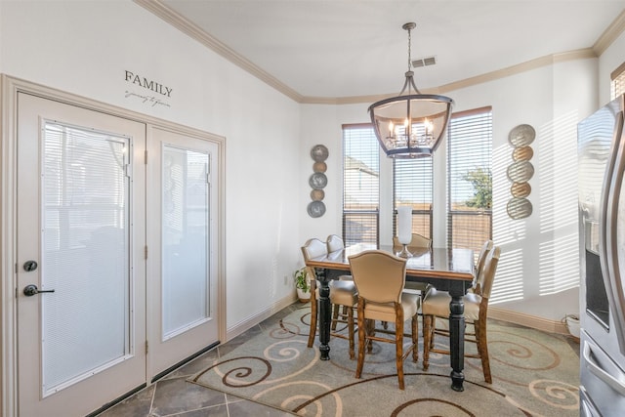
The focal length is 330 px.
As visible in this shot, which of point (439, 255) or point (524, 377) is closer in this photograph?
point (524, 377)

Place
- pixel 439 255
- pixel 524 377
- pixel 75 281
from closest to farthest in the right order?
pixel 75 281 < pixel 524 377 < pixel 439 255

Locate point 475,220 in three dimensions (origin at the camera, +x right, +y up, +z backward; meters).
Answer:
(2.13, -0.15, -4.35)

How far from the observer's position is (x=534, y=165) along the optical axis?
379 cm

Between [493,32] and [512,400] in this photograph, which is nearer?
[512,400]

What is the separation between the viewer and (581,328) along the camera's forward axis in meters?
1.61

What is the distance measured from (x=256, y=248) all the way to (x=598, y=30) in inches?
161

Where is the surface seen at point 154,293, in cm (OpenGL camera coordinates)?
(-129, -70, -273)

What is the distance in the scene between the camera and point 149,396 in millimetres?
2496

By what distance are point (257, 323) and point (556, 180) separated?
147 inches

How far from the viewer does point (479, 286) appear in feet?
9.89

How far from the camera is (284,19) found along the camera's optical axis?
2.88 m

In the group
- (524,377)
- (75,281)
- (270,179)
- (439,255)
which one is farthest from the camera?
(270,179)

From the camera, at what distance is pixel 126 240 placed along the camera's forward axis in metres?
2.50

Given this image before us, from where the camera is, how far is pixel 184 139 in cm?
298

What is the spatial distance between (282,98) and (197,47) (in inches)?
64.7

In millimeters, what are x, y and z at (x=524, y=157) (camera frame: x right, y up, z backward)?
(2456, 587, -3842)

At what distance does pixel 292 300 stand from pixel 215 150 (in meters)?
2.52

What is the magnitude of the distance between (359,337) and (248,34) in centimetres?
291

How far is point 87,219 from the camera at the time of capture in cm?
224

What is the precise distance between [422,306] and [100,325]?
96.4 inches

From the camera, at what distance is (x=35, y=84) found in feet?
6.34
